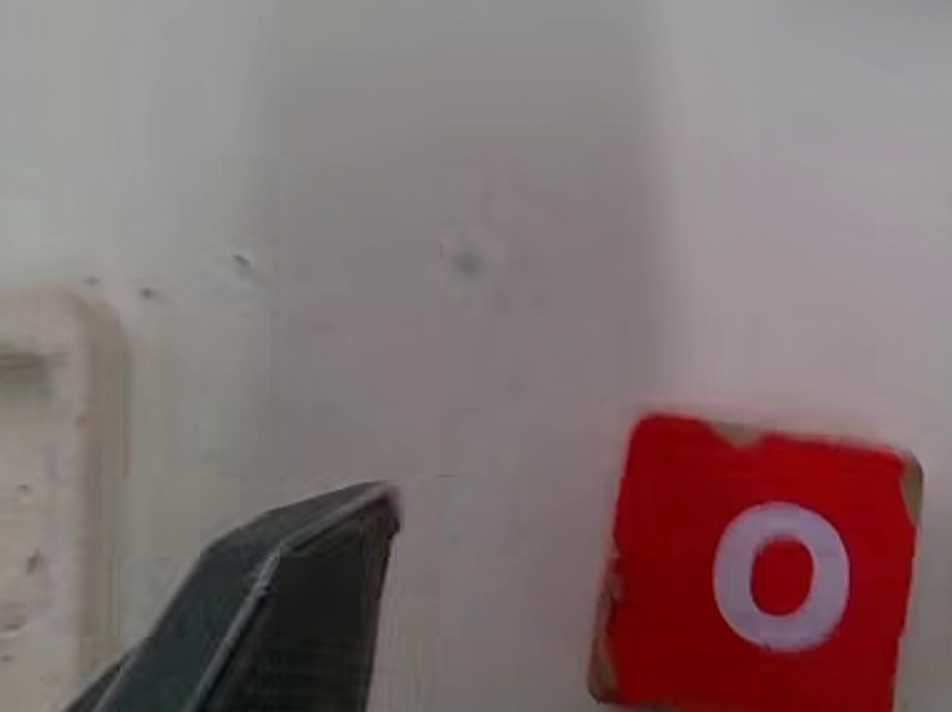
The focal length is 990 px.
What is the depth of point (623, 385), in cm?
11.3
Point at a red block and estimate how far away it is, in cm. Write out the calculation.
Location: (758, 585)
Edge pixels: (612, 559), (906, 603)
Size in the image = √((906 − 612)² + (603 − 559)²) = 297 px
True size ≈ 2.9 cm
Distance = focal length × true size / size in the image = 990 × 2.9 / 297 = 9.7 cm
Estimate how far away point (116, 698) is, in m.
0.07
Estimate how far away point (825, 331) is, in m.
0.11
